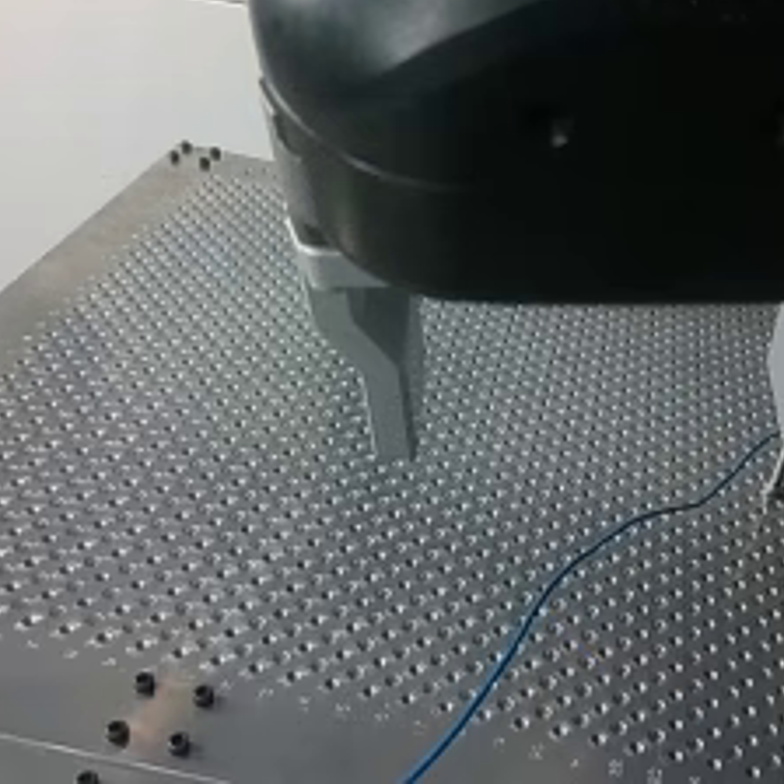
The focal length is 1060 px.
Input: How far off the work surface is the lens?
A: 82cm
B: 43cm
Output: B: 43cm
